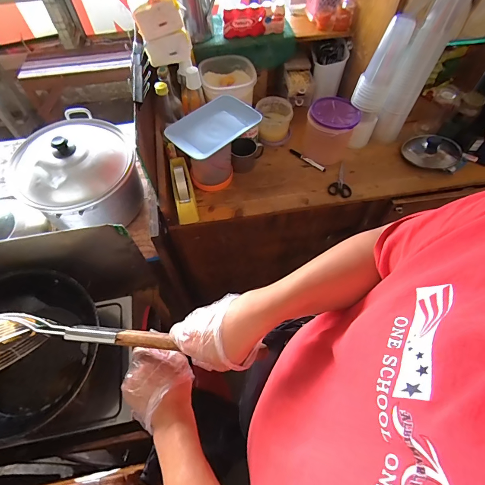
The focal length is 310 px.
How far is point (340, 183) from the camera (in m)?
0.944
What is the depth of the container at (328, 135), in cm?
94.2
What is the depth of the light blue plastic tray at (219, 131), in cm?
80.9
